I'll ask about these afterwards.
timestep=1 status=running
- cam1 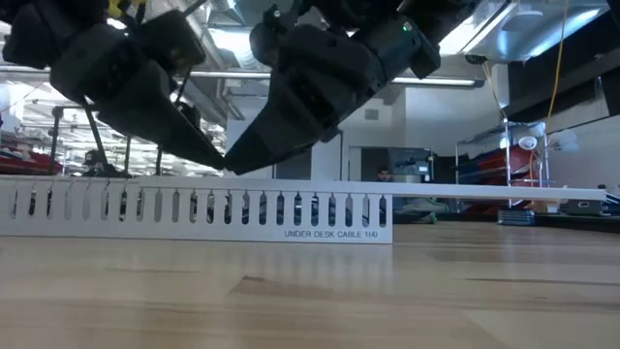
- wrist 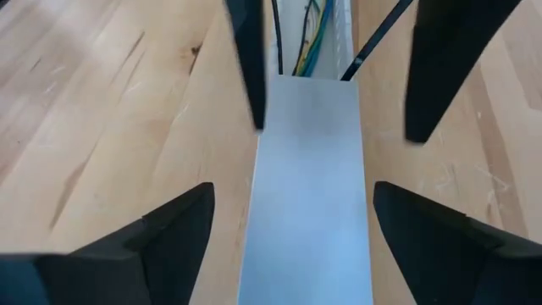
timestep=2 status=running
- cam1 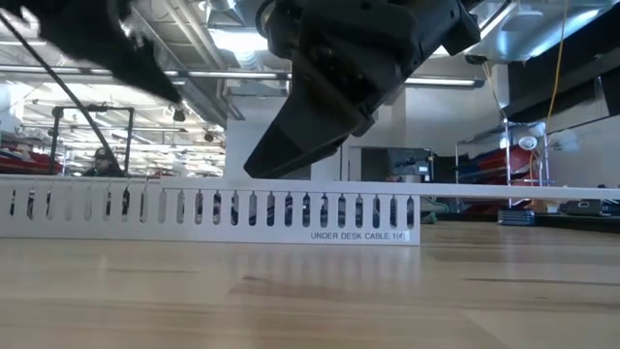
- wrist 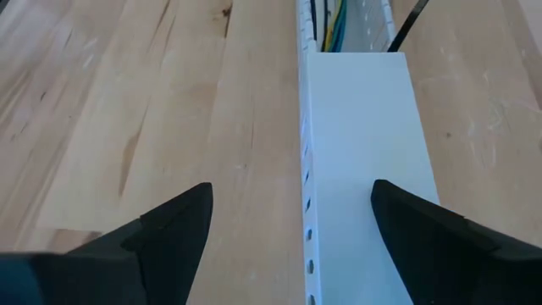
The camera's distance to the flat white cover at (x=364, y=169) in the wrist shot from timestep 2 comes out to 10.7 cm.
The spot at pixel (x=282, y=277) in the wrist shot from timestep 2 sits 14.1 cm from the camera.
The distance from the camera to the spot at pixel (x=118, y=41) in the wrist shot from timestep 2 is 20.5 cm.
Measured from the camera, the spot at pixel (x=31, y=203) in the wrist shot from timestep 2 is 15.9 cm away.
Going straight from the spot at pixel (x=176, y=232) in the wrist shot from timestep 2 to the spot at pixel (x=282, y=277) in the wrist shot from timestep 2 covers 8.7 cm.
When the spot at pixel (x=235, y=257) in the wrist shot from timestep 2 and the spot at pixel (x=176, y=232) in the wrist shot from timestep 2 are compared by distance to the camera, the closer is the spot at pixel (x=176, y=232) in the wrist shot from timestep 2.
